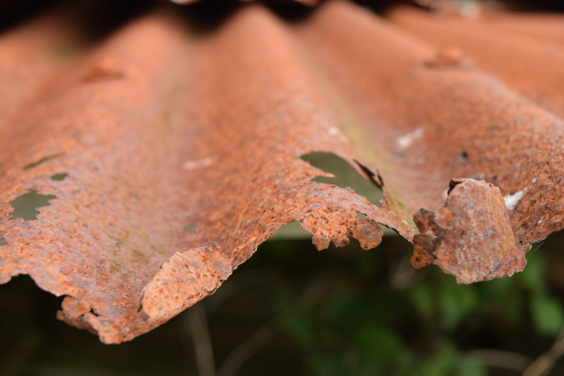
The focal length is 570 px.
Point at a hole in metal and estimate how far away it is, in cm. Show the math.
Location: (345, 175)
Endpoints: (302, 156), (383, 196)
Span in the image = sqrt((383 - 302)**2 + (196 - 156)**2) = 90 px
Physical span ~ 2.7 cm
Depth = focal length * physical span / span in the image = 570 * 2.7 / 90 = 17.1 cm
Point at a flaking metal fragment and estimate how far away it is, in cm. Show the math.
Location: (468, 235)
Endpoints: (413, 216), (524, 254)
Span in the image = sqrt((524 - 413)**2 + (254 - 216)**2) = 117 px
Physical span ~ 2.8 cm
Depth = focal length * physical span / span in the image = 570 * 2.8 / 117 = 13.6 cm
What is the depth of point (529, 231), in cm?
14.6
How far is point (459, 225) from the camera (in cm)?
13.7
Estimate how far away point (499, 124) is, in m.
0.182
